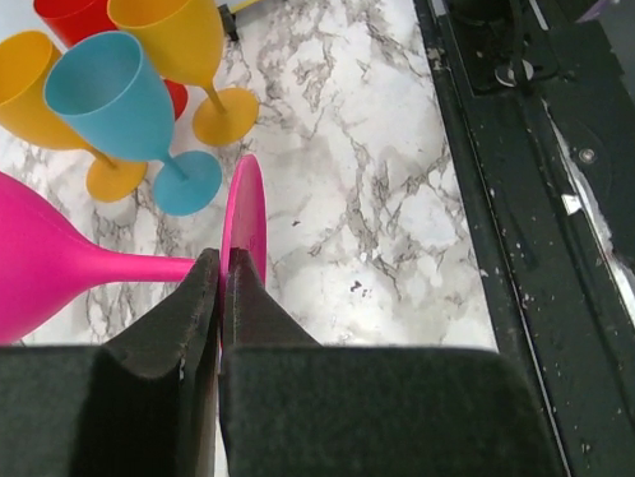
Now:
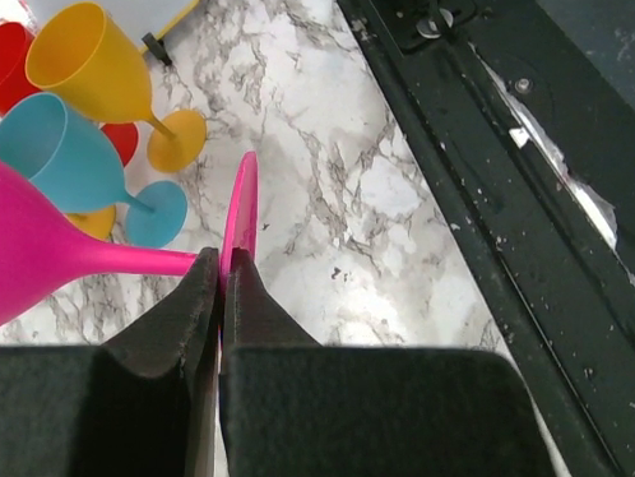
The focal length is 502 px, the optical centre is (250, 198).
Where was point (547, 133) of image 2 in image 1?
[600, 207]
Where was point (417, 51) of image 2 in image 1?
[488, 94]
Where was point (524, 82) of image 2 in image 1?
[589, 152]
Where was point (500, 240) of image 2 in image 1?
[527, 298]
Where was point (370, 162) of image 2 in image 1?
[416, 189]
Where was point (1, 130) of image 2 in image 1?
[68, 59]
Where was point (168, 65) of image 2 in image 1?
[234, 41]
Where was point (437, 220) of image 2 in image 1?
[470, 261]
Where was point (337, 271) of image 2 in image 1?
[357, 284]
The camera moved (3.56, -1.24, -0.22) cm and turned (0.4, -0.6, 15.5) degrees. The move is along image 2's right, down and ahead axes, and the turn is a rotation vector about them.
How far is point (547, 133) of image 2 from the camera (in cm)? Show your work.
In image 1: (600, 207)
Lens distortion: small
With the camera's turn undone = (600, 207) rotated by (-0.4, 0.6, -15.5) degrees = (598, 115)
Disparity in x = 598 - 547 = 51 px
Pixels from centre = 598 - 250 = 348 px
Depth = (focal length * move right - pixels from centre * move ahead) / disparity = (502 * 3.56 - 348 * (-0.22)) / 51 = (1787.12 - (-76.56)) / 51 = 1863.68 / 51 = 36.5 cm
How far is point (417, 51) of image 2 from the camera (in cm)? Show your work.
In image 1: (488, 94)
Lens distortion: small
With the camera's turn undone = (488, 94) rotated by (-0.4, 0.6, -15.5) degrees = (458, 36)
Disparity in x = 458 - 417 = 41 px
Pixels from centre = 458 - 250 = 208 px
Depth = (focal length * move right - pixels from centre * move ahead) / disparity = (502 * 3.56 - 208 * (-0.22)) / 41 = (1787.12 - (-45.76)) / 41 = 1832.88 / 41 = 44.7 cm
